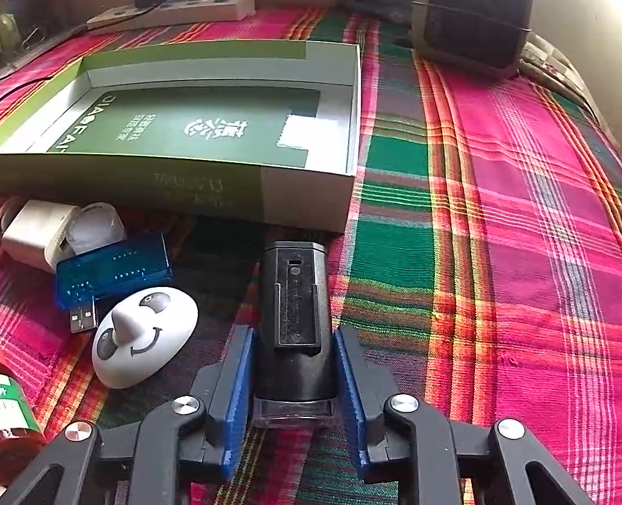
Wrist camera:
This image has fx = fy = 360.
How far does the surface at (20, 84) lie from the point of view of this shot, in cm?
29.6
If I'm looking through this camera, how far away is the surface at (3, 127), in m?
0.168
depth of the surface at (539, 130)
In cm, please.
24.5
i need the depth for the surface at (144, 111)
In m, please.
0.224
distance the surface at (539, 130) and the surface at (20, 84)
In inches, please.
22.4
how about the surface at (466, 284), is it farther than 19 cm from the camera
no
